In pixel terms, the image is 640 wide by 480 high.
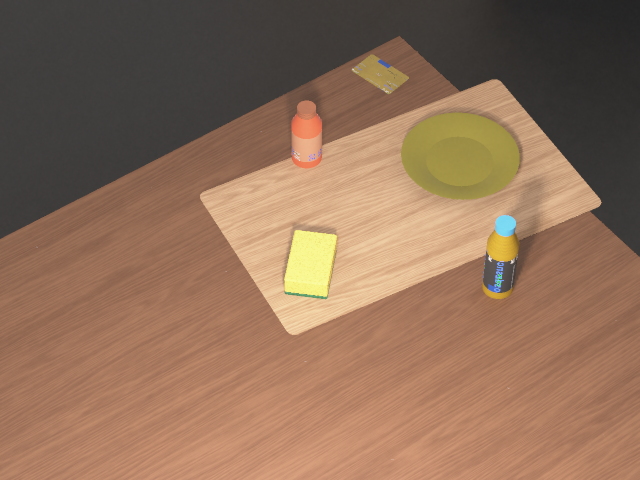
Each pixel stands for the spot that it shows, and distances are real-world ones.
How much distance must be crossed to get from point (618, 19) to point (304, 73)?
78.1 centimetres

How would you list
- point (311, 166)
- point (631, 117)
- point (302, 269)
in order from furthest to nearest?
point (631, 117) → point (311, 166) → point (302, 269)

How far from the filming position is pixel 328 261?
2.73 metres

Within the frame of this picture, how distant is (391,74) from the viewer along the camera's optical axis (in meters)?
3.04

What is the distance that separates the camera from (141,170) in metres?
2.90

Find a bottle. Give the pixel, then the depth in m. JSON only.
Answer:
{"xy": [306, 136], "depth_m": 2.843}

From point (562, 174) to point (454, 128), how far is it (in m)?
0.19

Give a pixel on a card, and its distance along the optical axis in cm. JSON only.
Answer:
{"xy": [380, 74], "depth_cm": 303.9}

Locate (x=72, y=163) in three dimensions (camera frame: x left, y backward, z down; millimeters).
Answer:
(556, -4027, -172)

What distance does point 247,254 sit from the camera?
9.131ft

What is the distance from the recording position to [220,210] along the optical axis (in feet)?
9.32

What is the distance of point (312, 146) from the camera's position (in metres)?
2.86

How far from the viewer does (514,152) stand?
9.517 feet

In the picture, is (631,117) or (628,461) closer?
(628,461)

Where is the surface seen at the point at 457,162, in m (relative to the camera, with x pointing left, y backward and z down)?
(-0.223, -2.904, -0.125)

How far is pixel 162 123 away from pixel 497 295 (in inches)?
61.47

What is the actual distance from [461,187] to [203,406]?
1.893ft

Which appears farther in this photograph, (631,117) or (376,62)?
(631,117)

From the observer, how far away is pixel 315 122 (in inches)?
111.70
